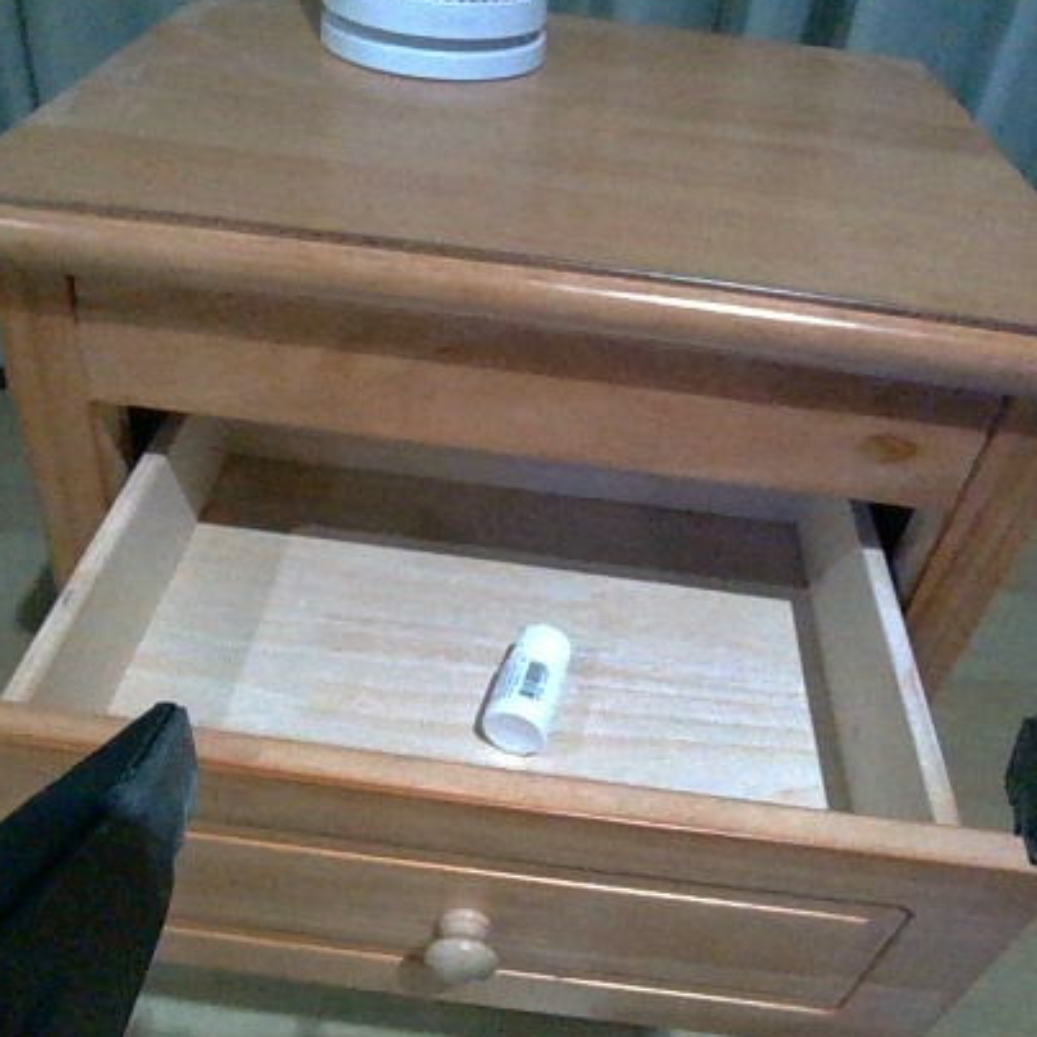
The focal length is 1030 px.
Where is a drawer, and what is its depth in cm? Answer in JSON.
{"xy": [730, 850], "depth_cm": 31.9}
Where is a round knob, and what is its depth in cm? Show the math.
Pixel: (458, 953)
Opposite edges: (460, 909), (460, 981)
Span in the image = 981 - 909 = 72 px
Real span ≈ 2.4 cm
Depth = focal length * real span / span in the image = 1030 * 2.4 / 72 = 34.3 cm
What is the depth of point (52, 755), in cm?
31.5
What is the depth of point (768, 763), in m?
0.458
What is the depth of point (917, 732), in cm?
39.2
